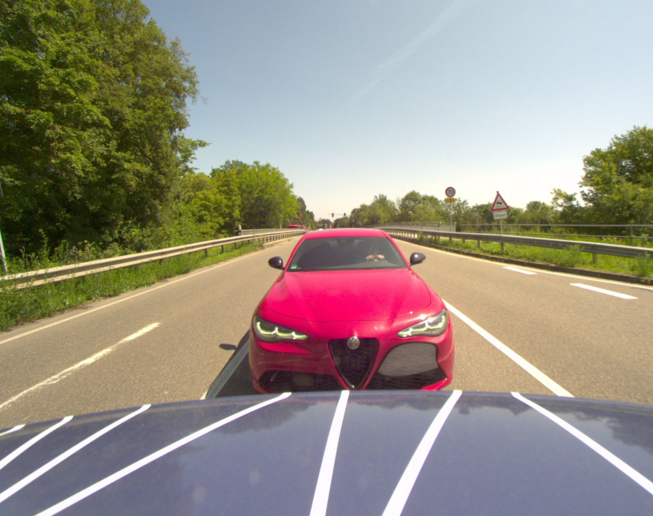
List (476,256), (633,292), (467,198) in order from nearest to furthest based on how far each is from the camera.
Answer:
1. (633,292)
2. (476,256)
3. (467,198)

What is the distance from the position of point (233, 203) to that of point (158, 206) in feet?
142

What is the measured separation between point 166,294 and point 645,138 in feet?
117

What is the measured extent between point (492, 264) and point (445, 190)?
710 cm

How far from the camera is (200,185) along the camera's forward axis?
190ft

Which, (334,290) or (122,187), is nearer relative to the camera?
(334,290)

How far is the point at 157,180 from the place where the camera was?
50.1 ft

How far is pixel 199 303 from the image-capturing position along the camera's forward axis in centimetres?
757

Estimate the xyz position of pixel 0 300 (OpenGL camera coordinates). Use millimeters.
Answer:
(-5073, -633, -5605)

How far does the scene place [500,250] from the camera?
47.4ft

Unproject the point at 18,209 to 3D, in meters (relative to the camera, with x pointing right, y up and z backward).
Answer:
(-8.33, 1.36, -9.43)

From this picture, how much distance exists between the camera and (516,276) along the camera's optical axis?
9.34 meters

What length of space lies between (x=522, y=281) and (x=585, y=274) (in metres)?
1.72

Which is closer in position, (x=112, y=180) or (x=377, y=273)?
(x=377, y=273)

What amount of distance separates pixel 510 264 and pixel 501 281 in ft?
10.5

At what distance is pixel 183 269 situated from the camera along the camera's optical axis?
11149 mm

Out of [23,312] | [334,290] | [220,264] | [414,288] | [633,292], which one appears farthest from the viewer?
[220,264]

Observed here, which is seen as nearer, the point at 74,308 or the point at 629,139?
the point at 74,308

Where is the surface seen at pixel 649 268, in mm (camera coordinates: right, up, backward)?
(7668, -242, -7471)

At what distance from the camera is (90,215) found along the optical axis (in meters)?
11.8

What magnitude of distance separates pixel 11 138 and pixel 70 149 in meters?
2.68

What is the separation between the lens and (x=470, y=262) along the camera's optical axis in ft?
41.8

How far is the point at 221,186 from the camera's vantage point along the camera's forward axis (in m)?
64.1
